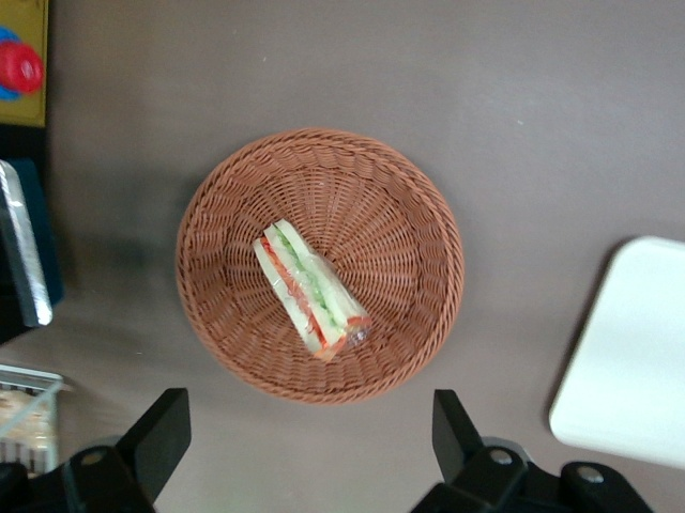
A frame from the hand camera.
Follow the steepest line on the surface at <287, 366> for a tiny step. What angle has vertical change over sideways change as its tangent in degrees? 57
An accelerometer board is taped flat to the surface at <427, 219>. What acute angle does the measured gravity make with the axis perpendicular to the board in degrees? 63
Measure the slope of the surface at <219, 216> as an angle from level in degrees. 63
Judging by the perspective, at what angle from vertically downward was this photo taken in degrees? 16
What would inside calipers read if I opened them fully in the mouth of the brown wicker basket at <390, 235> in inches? 10.7
